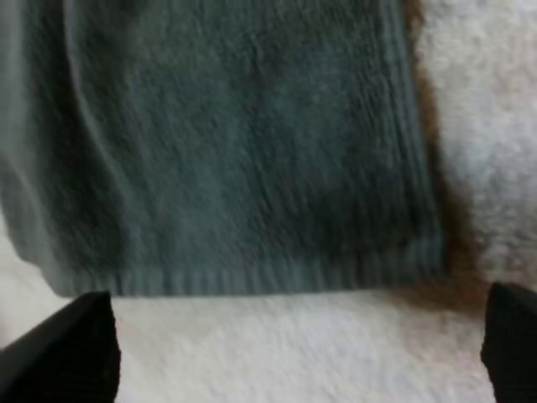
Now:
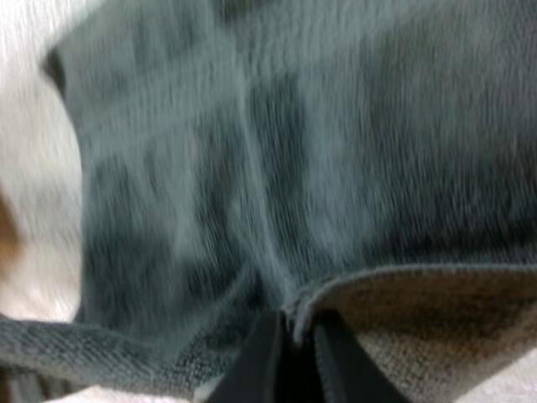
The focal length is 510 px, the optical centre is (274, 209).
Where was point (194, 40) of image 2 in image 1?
out of view
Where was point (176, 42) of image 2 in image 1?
out of view
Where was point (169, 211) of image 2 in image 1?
out of view
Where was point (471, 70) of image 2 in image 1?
out of view
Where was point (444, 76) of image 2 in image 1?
out of view
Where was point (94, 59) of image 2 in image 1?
out of view
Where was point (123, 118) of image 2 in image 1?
out of view
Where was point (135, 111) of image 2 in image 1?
out of view
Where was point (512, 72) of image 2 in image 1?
out of view
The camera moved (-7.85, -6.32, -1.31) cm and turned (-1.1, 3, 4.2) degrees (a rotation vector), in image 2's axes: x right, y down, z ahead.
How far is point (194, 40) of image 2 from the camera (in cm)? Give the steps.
Same point in image 1: out of view, so can't triangulate
Estimated depth ≈ 16.7 cm
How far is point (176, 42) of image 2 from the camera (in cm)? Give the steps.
Same point in image 1: out of view, so can't triangulate
Estimated depth ≈ 17.2 cm
